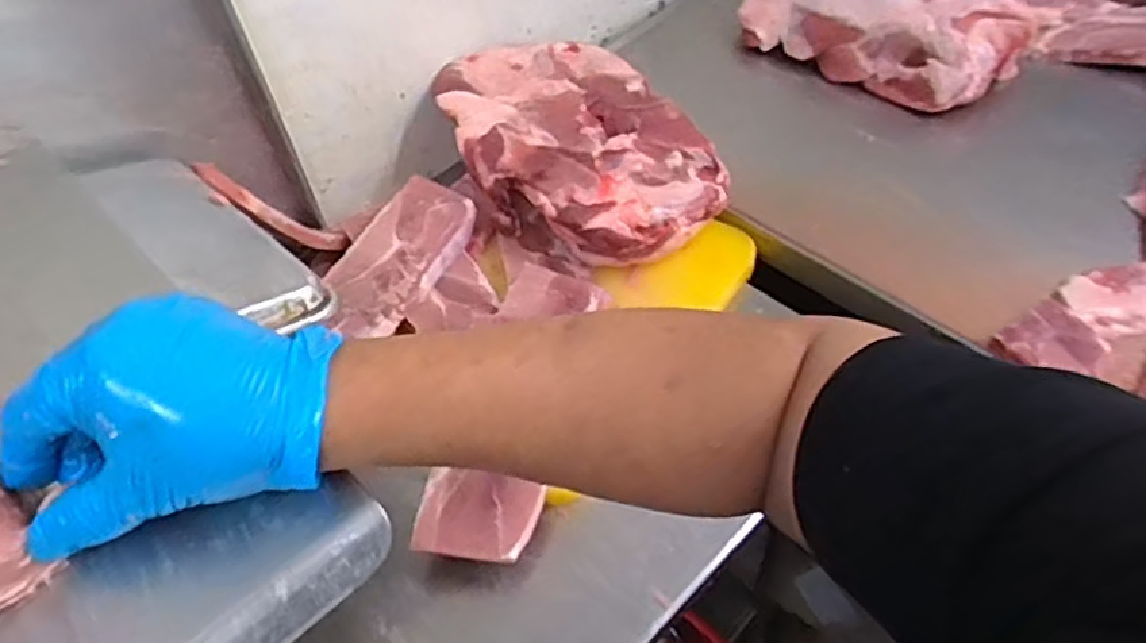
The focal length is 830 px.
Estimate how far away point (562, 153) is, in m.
0.915
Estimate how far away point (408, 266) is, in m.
0.868
